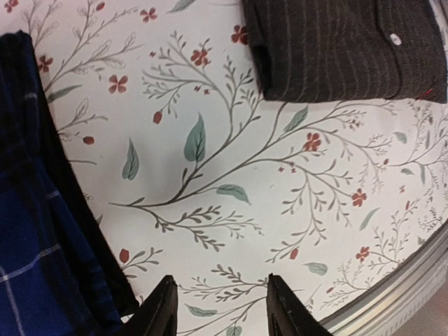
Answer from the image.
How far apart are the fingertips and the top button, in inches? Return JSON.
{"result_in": 8.6}
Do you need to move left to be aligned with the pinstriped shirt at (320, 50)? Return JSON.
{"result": false}
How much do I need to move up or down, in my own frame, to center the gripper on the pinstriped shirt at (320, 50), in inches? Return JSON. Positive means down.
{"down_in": -3.8}
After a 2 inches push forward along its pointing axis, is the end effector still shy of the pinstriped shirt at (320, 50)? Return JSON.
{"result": true}
